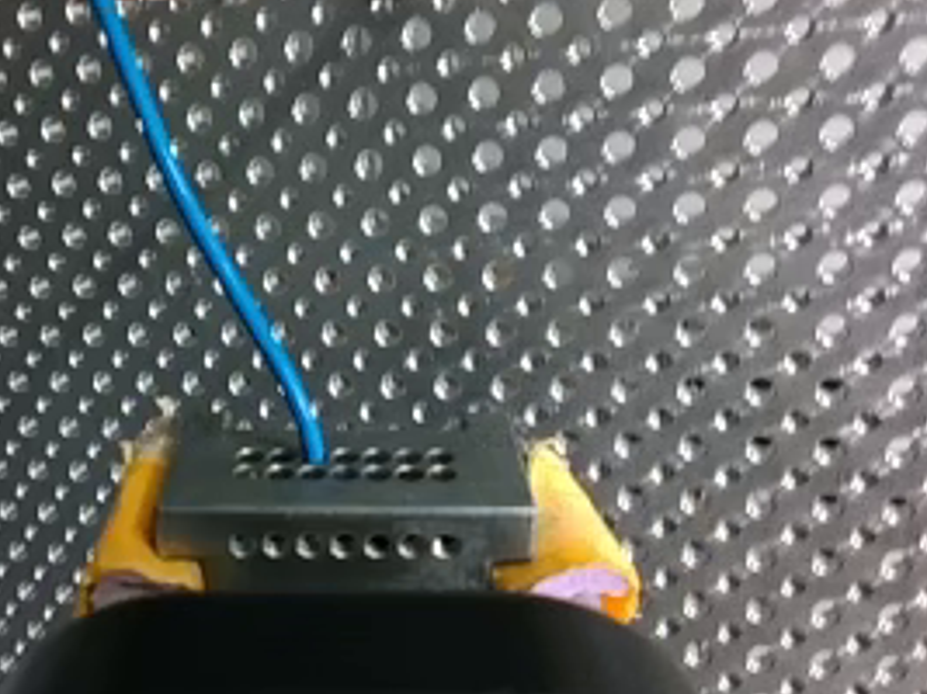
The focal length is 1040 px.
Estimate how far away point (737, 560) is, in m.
0.350
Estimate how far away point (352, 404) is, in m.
0.379
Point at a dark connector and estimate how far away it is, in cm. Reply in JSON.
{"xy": [345, 487], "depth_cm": 11.6}
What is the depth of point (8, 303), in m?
0.416
